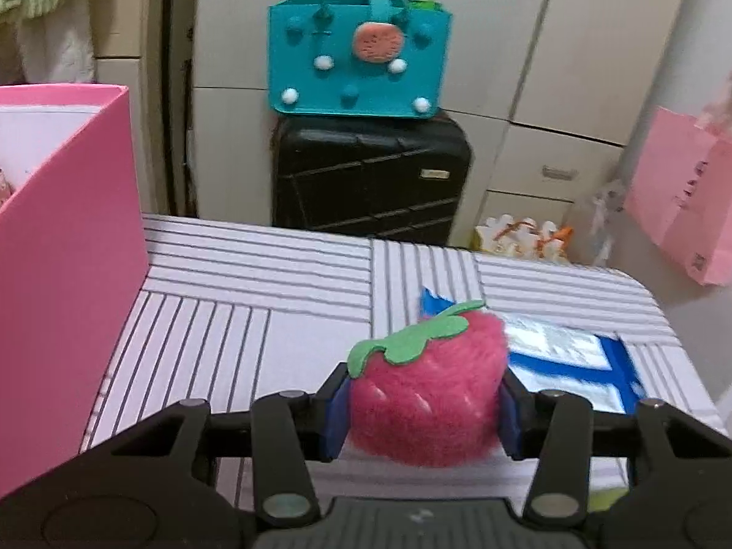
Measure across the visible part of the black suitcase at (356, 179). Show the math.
Real size ≈ 35.0 cm
Opposite edges: (271, 179), (467, 179)
Size in pixels = 467 − 271 = 196 px
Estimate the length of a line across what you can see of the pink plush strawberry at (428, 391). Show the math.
Real size ≈ 5.1 cm
Opposite edges: (427, 316), (429, 466)
Size in pixels = √((429 − 427)² + (466 − 316)²) = 150 px
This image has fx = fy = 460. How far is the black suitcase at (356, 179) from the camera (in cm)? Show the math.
Depth = focal length × real size ÷ size in pixels = 460 × 35.0 ÷ 196 = 82.1 cm
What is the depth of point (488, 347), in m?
0.15
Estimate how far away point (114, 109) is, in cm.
15.9
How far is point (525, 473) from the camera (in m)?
0.19
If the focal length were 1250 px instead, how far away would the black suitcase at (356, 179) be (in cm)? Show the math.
Depth = focal length × real size ÷ size in pixels = 1250 × 35.0 ÷ 196 = 223.2 cm
